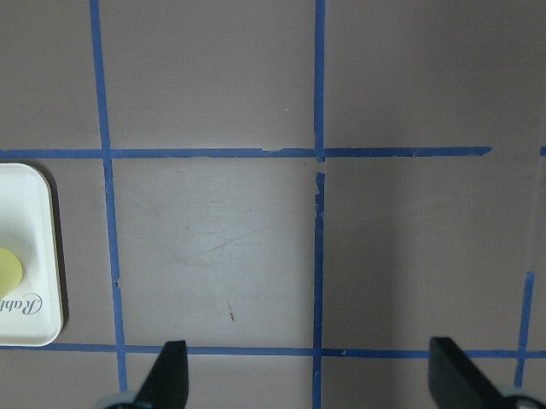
Q: Camera distance of the surface at <109, 135> (cm)? Just the number.
A: 44.5
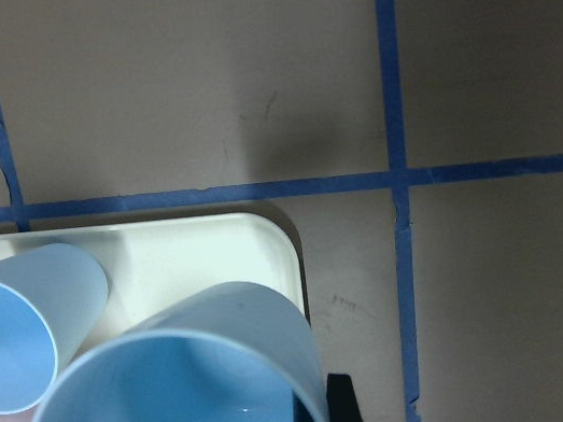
Q: Camera distance of the surface at <340, 254> (cm)? Just the number.
A: 30.8
